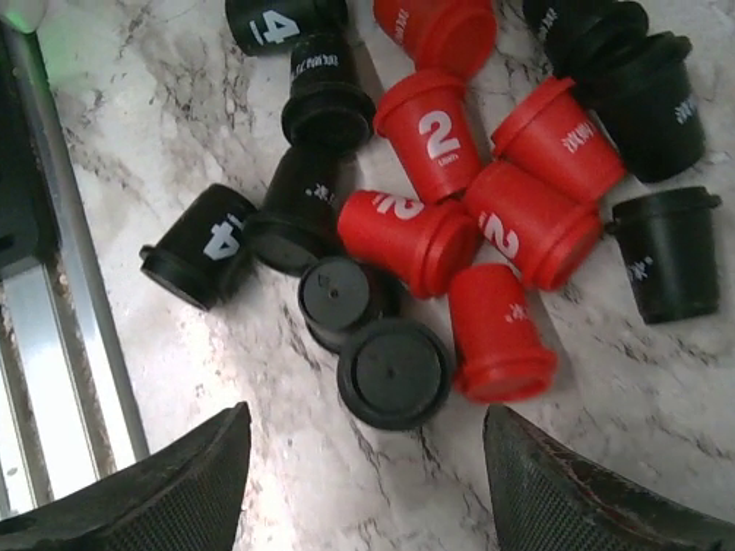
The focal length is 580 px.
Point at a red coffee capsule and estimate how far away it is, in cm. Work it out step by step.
Position in the image: (507, 366)
Edge pixels: (454, 336), (536, 330)
Apparent size = √((536 − 454)² + (336 − 330)²) = 82 px
Actual size ≈ 2.7 cm
Distance = focal length × actual size ÷ apparent size = 580 × 2.7 ÷ 82 = 19.1 cm
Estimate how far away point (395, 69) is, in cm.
23.9
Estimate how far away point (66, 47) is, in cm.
26.5
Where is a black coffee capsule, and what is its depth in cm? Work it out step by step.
Position in the image: (202, 263)
Edge pixels: (169, 289), (254, 209)
Apparent size = √((254 − 169)² + (289 − 209)²) = 117 px
Actual size ≈ 4.5 cm
Distance = focal length × actual size ÷ apparent size = 580 × 4.5 ÷ 117 = 22.3 cm
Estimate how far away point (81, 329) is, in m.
0.242
